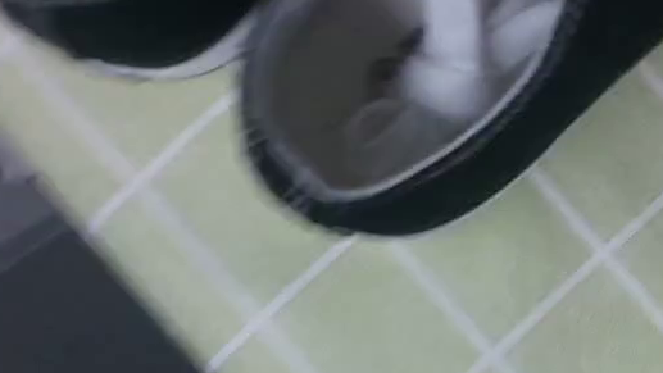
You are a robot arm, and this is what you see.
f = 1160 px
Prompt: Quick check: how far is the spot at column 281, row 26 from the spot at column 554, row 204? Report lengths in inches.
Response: 3.9

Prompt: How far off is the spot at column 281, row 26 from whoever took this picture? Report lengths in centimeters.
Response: 25.3

